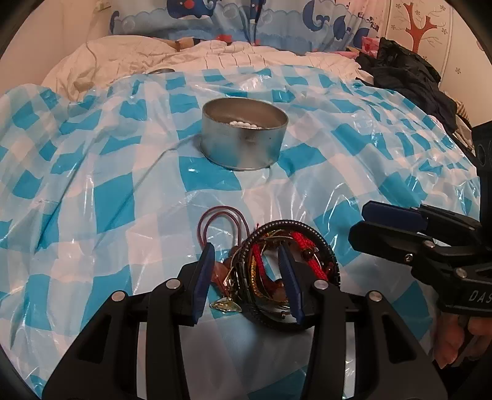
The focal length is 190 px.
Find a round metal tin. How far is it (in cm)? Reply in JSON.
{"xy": [244, 135], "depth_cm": 17.0}
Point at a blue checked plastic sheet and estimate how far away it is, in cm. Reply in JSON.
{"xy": [107, 185], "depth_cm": 16.4}
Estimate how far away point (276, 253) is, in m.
0.148
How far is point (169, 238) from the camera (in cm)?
14.6
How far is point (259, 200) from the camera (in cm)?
18.0
